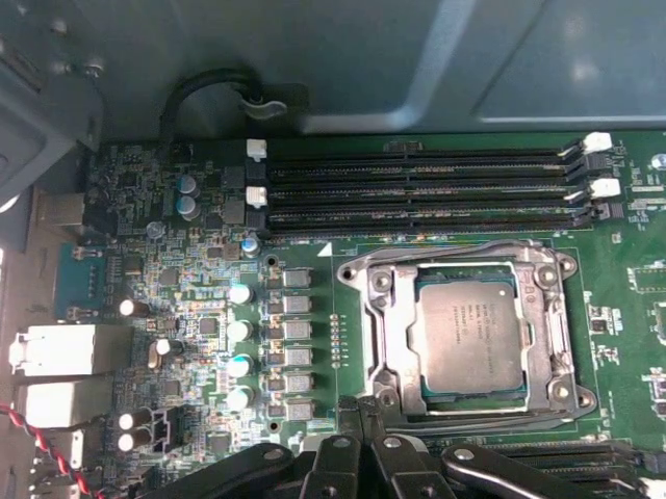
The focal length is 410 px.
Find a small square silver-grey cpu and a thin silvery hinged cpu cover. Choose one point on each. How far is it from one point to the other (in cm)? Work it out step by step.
Small square silver-grey cpu: pixel (482, 335), depth ≈ 16.3 cm
Thin silvery hinged cpu cover: pixel (390, 334), depth ≈ 16.4 cm
Gap in the image plane ≈ 3.6 cm
Depth gap = 16.4 - 16.3 = 0.1 cm
Straight-line distance = √(gap in the image plane² + depth gap²) = √(3.6² + 0.1²) = 3.6 cm
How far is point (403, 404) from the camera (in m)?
0.158
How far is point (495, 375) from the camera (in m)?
0.160
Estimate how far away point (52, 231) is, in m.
0.156
